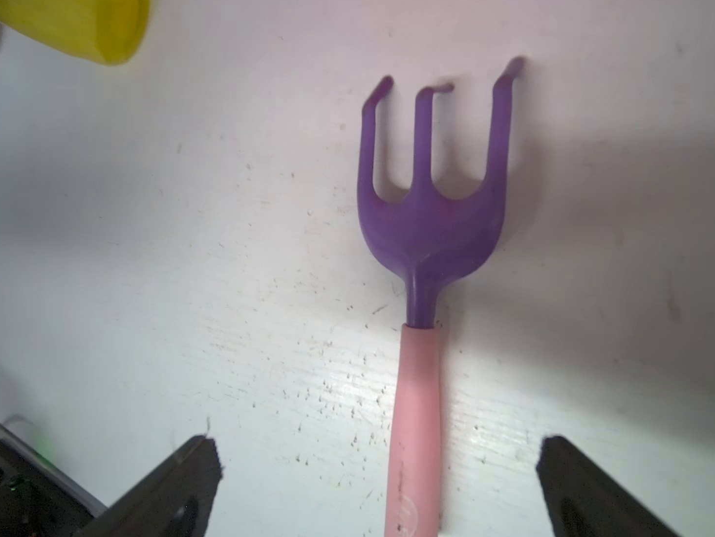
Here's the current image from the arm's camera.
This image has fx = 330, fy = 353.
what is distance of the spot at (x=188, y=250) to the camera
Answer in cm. That's 24.5 cm.
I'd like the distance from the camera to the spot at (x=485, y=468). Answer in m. The depth is 0.151 m.
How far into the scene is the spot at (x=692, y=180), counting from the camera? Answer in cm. I'd estimate 11.3 cm.
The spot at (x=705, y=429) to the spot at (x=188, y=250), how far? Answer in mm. Just about 288 mm.
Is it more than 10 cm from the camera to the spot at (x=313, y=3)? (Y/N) Y
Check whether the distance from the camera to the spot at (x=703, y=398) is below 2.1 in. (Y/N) N
